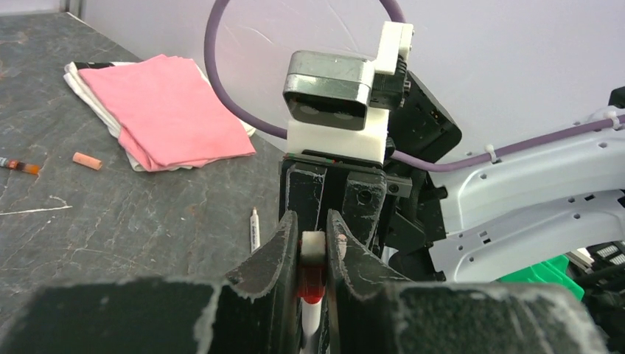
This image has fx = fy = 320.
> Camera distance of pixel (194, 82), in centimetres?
58.7 cm, roughly.
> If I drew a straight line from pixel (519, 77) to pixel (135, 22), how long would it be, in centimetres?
Approximately 73.1 cm.
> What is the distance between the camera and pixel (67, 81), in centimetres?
It's about 47.2 cm away.
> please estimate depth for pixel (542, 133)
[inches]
It's roughly 11.6 in from the lens.
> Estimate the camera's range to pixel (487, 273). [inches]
Its depth is about 13.7 in.
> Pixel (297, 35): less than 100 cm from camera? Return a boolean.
true
